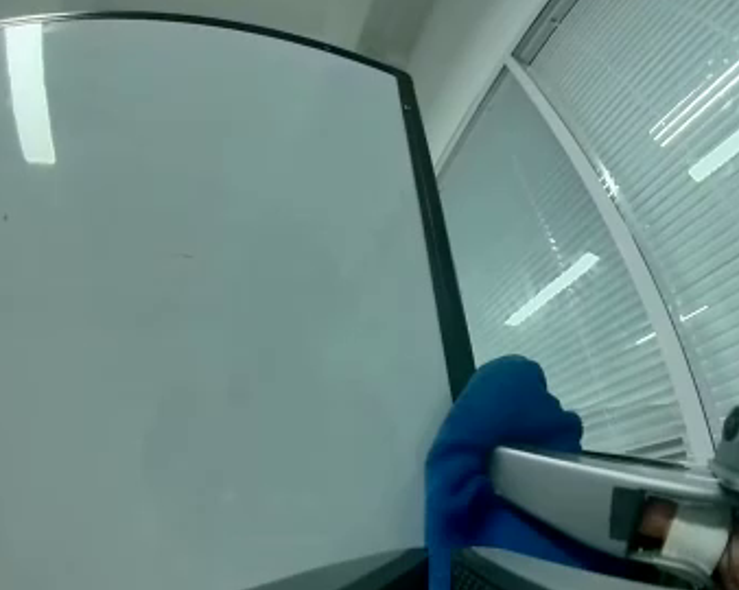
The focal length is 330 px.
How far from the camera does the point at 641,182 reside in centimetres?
49.9

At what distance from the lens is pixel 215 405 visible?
0.15 m

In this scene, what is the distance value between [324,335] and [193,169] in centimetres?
14.5

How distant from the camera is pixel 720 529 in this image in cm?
5.1

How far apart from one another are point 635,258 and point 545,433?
535mm

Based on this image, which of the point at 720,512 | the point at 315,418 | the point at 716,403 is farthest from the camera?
the point at 716,403

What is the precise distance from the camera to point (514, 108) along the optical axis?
2.782 ft

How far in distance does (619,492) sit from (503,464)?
0.173 feet

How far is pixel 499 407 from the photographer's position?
0.14 meters

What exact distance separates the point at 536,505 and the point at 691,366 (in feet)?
1.57

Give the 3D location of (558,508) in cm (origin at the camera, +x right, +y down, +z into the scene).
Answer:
(7.5, 8.4, 9.9)

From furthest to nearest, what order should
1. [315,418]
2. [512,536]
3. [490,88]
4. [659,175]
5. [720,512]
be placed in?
[490,88], [659,175], [315,418], [512,536], [720,512]

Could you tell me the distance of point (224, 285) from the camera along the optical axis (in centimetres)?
17.7

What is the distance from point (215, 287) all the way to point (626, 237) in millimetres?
639

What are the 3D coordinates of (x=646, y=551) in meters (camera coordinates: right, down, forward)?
(0.099, 0.089, 0.068)

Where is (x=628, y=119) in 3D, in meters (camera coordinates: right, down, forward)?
(0.489, -0.392, 0.535)

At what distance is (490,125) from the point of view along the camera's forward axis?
0.94 meters

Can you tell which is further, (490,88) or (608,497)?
(490,88)

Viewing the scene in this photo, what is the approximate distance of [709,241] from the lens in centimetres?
37.0

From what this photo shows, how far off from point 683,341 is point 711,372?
6.6 cm

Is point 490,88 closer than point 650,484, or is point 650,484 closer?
point 650,484

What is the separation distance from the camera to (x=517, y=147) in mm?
827

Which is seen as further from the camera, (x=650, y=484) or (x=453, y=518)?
(x=453, y=518)
